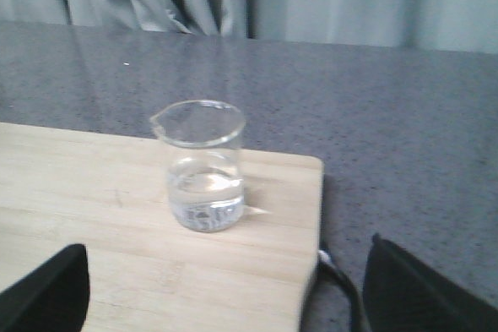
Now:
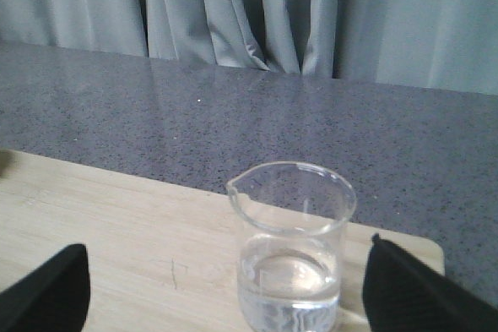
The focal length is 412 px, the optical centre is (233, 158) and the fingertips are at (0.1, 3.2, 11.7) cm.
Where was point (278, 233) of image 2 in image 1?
[191, 150]
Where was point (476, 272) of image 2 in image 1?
[350, 178]
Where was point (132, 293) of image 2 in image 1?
[86, 213]
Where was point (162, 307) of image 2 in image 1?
[111, 219]
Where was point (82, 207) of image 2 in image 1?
[31, 158]
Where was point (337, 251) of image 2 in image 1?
[236, 163]
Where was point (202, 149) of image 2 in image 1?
[134, 106]
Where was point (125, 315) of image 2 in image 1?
[82, 228]
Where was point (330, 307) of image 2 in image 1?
[236, 204]
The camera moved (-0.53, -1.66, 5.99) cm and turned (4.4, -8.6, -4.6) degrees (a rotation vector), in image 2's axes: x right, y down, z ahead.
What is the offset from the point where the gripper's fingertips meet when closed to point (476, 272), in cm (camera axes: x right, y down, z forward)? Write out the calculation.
Same point in image 1: (350, 178)
Lens distortion: small
Corrected for the turn = (350, 178) rotated by (-4.4, 8.6, 4.6) degrees = (418, 225)
Shift in x = 418 - 476 = -58 px
Pixels from centre = 418 - 233 = 185 px
Depth = (focal length * move right - pixels from centre * move ahead) / shift = (412 * (-0.53) - 185 * 5.99) / (-58) = (-218.36 - 1108.15) / (-58) = -1326.51 / (-58) = 22.9 cm
Right of the camera: about 13.3 cm
Down from the camera: about 6.3 cm
From the fingertips = (right, down, depth) - fingertips = (13.3, 6.3, 22.9) - (0.1, 3.2, 11.7) = (13.2, 3.1, 11.2) cm
Would the fingertips close on that exact spot? no
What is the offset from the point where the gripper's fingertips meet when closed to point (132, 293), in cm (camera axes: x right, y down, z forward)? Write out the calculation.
Same point in image 1: (86, 213)
Lens distortion: small
Corrected for the turn = (86, 213) rotated by (-4.4, 8.6, 4.6) degrees = (146, 233)
Shift in y = 233 - 293 = -60 px
Pixels from centre = 233 - 158 = 75 px
Depth = (focal length * move down - pixels from centre * move ahead) / shift = (412 * (-1.66) - 75 * 5.99) / (-60) = (-683.92 - 449.25) / (-60) = -1133.17 / (-60) = 18.9 cm
Right of the camera = (x - centre x) * depth / focal length = (132 - 233) * 18.9 / 412 = -4.6 cm
Down from the camera = (y - centre y) * depth / focal length = (293 - 158) * 18.9 / 412 = 6.2 cm
From the fingertips = (right, down, depth) - fingertips = (-4.6, 6.2, 18.9) - (0.1, 3.2, 11.7) = (-4.7, 3.0, 7.2) cm
Would the fingertips close on that exact spot? no
